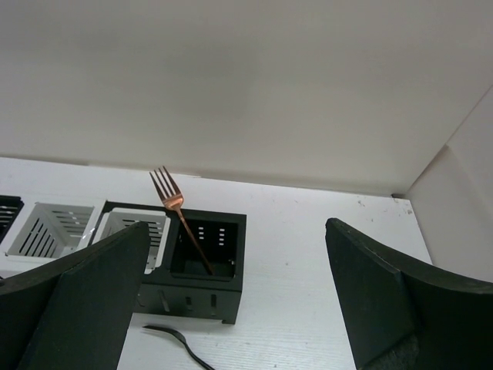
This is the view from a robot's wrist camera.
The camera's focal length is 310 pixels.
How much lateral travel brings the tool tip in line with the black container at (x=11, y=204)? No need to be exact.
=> left: 302 millimeters
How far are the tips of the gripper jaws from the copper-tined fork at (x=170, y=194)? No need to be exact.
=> 283 millimeters
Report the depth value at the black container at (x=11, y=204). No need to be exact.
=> 391 millimeters
